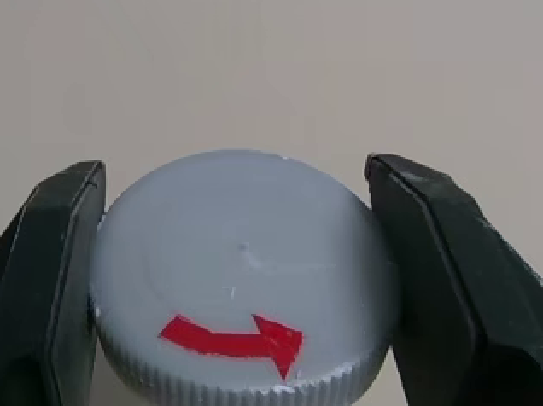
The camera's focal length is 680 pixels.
How far back from the lens is the spot at pixel 7,161? Reply in plain English.

It's about 0.220 m away.

From where the camera stands, is the spot at pixel 306,193 or the spot at pixel 79,348 closer? Reply in plain English.

The spot at pixel 79,348, I think.

am i right that the spot at pixel 429,121 is further from camera than the spot at pixel 176,268
Write 1 for yes and 0 for no.

1

Find the distance between the grey cap located at 241,290 and the spot at pixel 468,374. Reply in plain English.

About 0.034 m.

Depth-wise, the spot at pixel 354,226 or the spot at pixel 468,374: which comes first? Reply in plain English.

the spot at pixel 468,374

